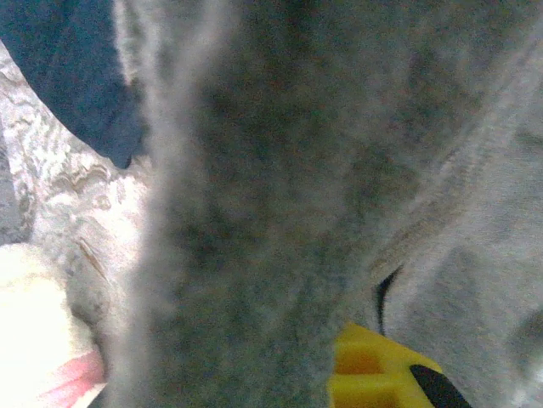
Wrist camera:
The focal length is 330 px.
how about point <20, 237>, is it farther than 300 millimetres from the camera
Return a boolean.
true
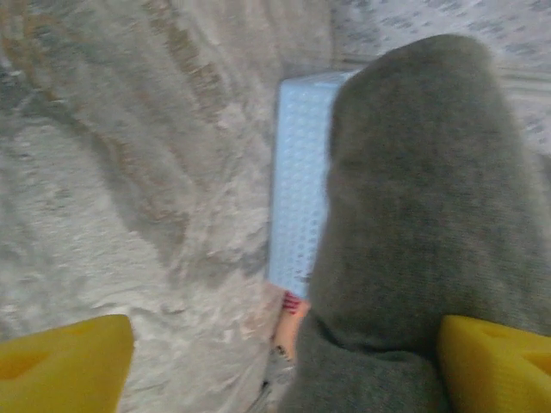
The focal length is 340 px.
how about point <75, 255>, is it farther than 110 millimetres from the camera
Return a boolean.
true
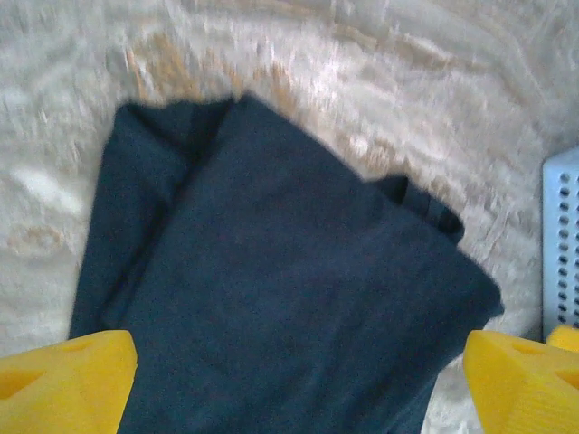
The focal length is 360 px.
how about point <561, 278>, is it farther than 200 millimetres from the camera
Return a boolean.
true
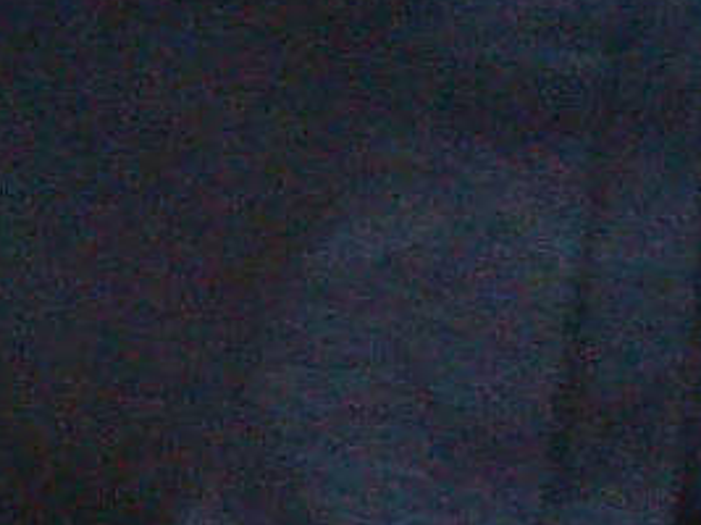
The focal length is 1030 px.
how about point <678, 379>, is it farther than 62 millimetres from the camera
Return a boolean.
true
